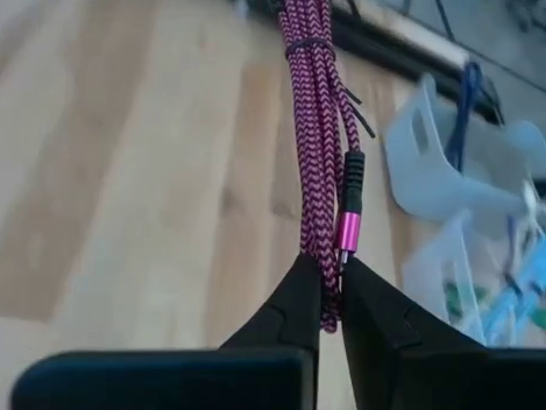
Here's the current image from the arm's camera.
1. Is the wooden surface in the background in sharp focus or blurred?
The wooden surface is blurred.
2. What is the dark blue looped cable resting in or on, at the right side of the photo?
The dark blue cable is hanging over the side of a pale plastic basket.
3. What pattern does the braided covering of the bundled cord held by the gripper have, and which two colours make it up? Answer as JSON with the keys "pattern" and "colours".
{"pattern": "zigzag", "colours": ["pink", "black"]}
4. Say the depth of the spot at pixel <256, 284>. Answer in mm. Roughly is fine.
About 292 mm
5. I want the one farther from the camera, the spot at pixel <451, 263> or the spot at pixel <351, 310>.
The spot at pixel <451, 263>
6. Looking at this photo, is the spot at pixel <221, 15> or the spot at pixel <403, 298> farther from where the picture was taken?
The spot at pixel <221, 15>
7. what is distance of the spot seen at <349, 217> to the camera
Answer in mm. Roughly is fine.
About 102 mm
